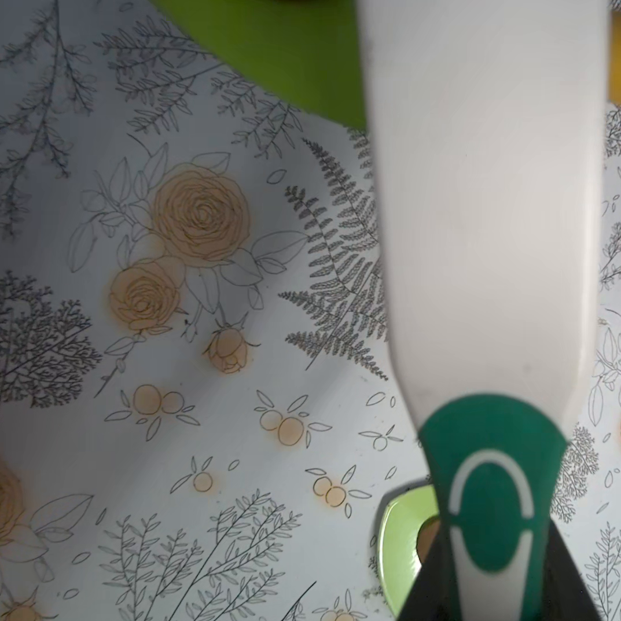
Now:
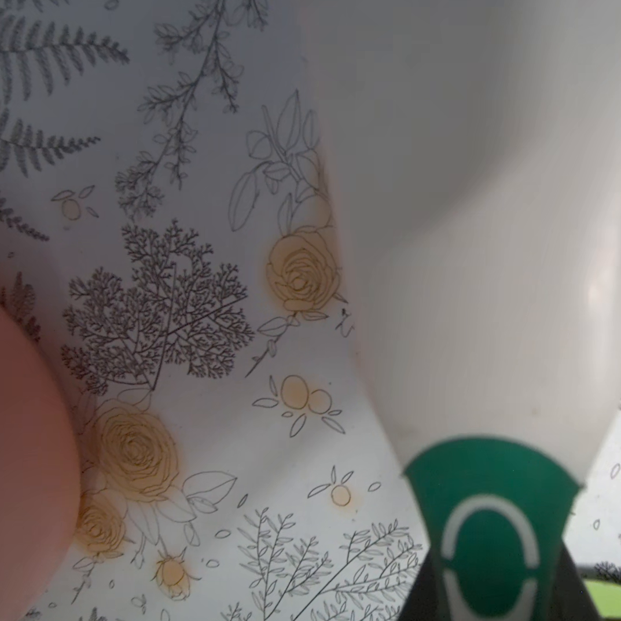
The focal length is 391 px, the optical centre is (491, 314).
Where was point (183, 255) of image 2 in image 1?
[20, 300]
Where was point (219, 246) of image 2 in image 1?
[58, 287]
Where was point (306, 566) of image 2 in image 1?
[176, 561]
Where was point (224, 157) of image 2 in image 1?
[59, 213]
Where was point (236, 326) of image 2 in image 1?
[82, 353]
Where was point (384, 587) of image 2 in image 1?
[255, 555]
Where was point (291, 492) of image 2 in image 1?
[153, 492]
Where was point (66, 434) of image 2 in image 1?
out of view
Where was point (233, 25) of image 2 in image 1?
[60, 112]
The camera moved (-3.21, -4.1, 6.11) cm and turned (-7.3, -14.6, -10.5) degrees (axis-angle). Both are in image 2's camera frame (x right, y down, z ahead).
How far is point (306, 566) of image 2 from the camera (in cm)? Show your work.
In image 1: (176, 561)
Lens distortion: small, but non-square pixels can throw off triangulation
Depth by eye ≈ 16.2 cm
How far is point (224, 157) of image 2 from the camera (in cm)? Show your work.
In image 1: (59, 213)
Lens distortion: small, but non-square pixels can throw off triangulation
Depth by eye ≈ 13.4 cm
